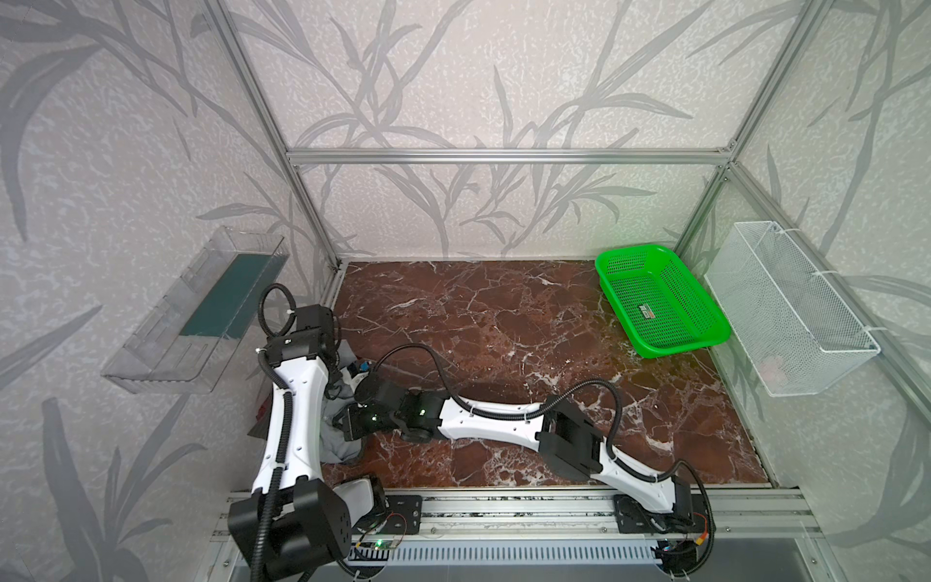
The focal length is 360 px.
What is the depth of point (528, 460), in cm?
83.3
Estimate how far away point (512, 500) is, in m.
0.79
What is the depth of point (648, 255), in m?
1.17
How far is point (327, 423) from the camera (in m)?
0.74
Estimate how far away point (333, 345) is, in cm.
59.9
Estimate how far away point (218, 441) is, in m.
0.76
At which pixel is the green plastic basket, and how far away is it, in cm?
(658, 306), 111.5 cm
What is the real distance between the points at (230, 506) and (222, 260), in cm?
57.6
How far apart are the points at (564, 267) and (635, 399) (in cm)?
49.1
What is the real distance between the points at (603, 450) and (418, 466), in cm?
44.7
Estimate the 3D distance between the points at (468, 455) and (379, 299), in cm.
55.9
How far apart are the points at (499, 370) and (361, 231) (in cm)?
65.6
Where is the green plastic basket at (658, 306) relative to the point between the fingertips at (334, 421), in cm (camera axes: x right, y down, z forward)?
85.6, -23.0, 35.7
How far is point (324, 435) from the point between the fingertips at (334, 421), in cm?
3.1
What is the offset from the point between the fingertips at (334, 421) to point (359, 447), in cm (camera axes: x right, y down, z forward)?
5.2, 5.7, 0.4
